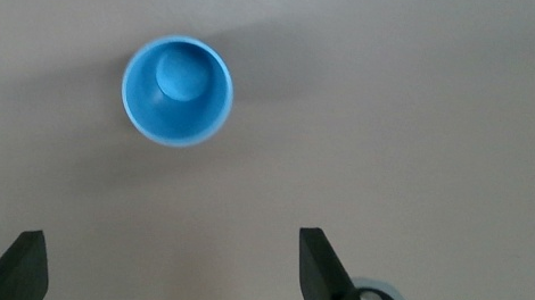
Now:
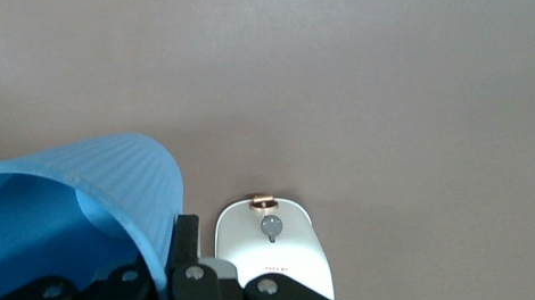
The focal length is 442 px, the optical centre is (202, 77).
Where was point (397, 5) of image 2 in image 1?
[354, 79]
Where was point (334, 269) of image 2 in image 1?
out of view
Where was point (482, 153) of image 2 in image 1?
[465, 262]
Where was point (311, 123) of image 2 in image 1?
[245, 237]
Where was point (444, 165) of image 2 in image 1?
[418, 278]
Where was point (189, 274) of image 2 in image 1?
on the gripper
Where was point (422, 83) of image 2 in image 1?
[389, 179]
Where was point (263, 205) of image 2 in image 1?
out of view
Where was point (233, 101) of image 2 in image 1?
[140, 216]
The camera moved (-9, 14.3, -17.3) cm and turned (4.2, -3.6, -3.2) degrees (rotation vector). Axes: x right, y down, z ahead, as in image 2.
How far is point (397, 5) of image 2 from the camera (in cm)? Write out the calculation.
Same point in image 1: (354, 79)
Lens distortion: small
Without the rotation = (354, 79) rotated by (-4.2, 3.6, 3.2) degrees = (385, 121)
Parallax in y = 121 - 5 = 116 px
Pixels from centre = 121 - 77 = 44 px
Depth = (focal length * move down - pixels from centre * move ahead) / parallax = (442 * 14.3 - 44 * (-17.3)) / 116 = (6320.6 - (-761.2)) / 116 = 7081.8 / 116 = 61.1 cm
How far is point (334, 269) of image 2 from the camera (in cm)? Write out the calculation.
Same point in image 1: out of view, so can't triangulate
Estimated depth: about 63.5 cm
